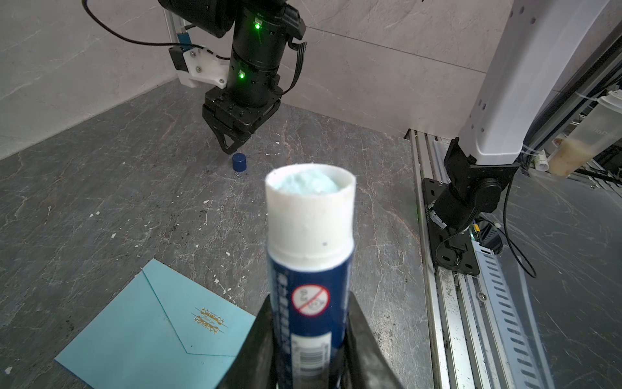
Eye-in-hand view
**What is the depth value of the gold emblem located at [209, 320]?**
Somewhere near 0.251 meters.

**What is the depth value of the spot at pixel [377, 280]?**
Somewhere near 0.315 meters.

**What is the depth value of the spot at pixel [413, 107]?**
Somewhere near 0.606 meters.

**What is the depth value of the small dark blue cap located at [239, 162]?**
Somewhere near 0.410 meters.

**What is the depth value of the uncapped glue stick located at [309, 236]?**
Somewhere near 0.051 meters.

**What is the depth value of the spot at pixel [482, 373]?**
Somewhere near 0.257 meters.

